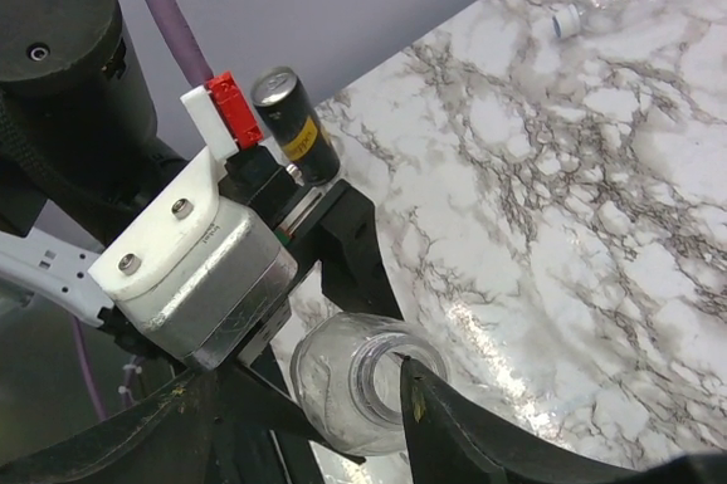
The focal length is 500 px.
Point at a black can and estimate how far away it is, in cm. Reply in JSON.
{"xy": [281, 101], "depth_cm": 50.5}
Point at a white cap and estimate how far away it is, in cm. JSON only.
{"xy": [566, 19], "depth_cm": 55.2}
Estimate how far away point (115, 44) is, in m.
0.151
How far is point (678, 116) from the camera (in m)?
0.489
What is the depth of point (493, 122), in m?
0.571
